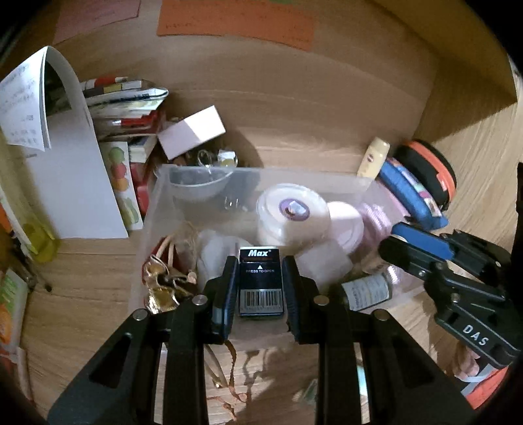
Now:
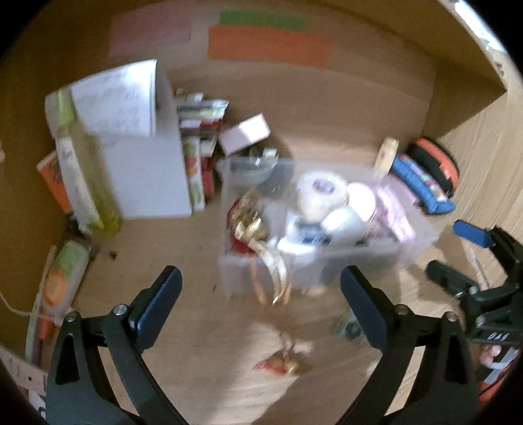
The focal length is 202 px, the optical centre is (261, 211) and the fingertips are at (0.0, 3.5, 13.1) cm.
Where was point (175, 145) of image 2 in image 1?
[94, 153]
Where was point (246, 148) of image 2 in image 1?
[194, 150]
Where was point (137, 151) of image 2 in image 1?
[57, 163]
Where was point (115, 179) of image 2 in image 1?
[45, 195]
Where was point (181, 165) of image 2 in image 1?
[107, 177]
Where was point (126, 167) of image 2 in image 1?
[50, 182]
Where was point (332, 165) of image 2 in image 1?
[307, 173]
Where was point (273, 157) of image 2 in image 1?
[231, 160]
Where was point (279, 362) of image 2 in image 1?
out of view
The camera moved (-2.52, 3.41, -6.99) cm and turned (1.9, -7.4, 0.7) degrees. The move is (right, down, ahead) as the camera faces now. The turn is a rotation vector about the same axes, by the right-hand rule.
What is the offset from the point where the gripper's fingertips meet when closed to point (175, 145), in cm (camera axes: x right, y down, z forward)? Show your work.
Same point in image 1: (94, 153)
Lens distortion: too large to triangulate
Depth ≈ 21.2 cm
Right of the camera ≈ -10.1 cm
Down from the camera ≈ -7.8 cm
From the fingertips = (right, down, depth) - fingertips = (-10.1, -7.8, 21.2) - (0.0, 3.5, 13.1) = (-10.1, -11.3, 8.1) cm
Between the fingers? no
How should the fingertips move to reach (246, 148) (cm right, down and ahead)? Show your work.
Same point in image 1: (194, 150)
Lens distortion: too large to triangulate
Depth ≈ 29.4 cm
Right of the camera ≈ -2.3 cm
Down from the camera ≈ -9.5 cm
From the fingertips = (right, down, depth) - fingertips = (-2.3, -9.5, 29.4) - (0.0, 3.5, 13.1) = (-2.3, -13.0, 16.3) cm
Between the fingers? no
